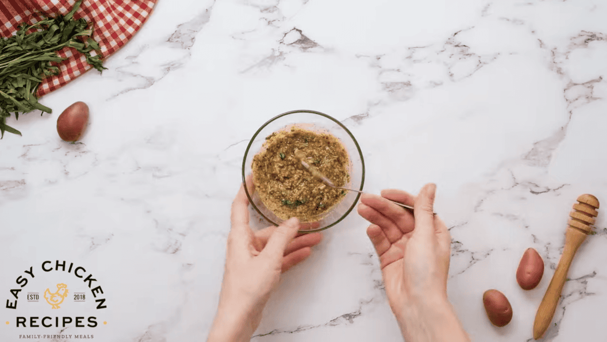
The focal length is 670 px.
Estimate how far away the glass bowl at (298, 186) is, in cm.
70.7
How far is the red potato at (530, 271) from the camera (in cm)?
72.0
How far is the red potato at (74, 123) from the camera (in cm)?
73.2
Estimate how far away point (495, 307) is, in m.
0.717
